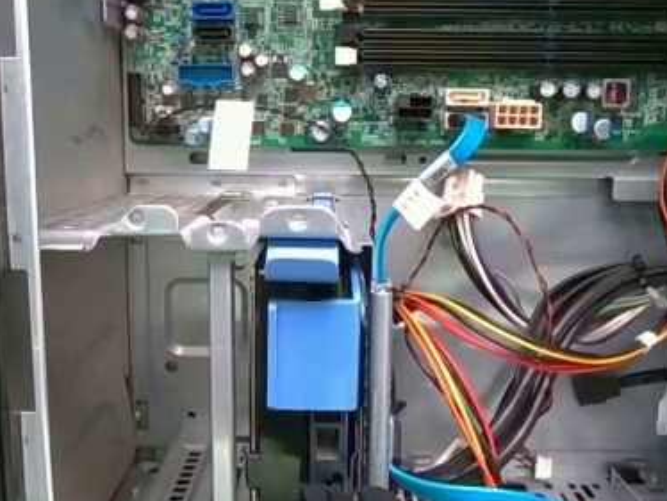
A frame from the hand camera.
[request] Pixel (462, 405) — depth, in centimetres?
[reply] 25.0 centimetres
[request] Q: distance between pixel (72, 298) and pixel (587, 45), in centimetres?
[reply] 22.0 centimetres
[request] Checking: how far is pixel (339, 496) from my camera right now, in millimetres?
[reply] 158 millimetres
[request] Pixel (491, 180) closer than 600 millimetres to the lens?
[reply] Yes
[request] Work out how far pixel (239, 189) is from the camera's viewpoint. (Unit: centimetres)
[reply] 30.9 centimetres
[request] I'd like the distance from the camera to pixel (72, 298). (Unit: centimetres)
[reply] 24.2 centimetres
